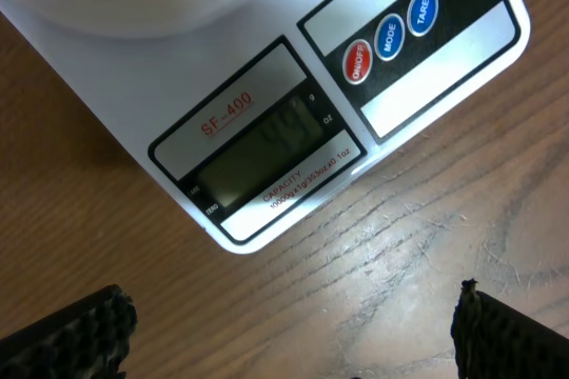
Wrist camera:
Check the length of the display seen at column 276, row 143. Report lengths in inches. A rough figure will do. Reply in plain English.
Around 2 inches long.
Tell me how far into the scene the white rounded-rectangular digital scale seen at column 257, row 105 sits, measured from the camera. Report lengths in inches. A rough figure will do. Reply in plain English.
The depth is 5 inches.
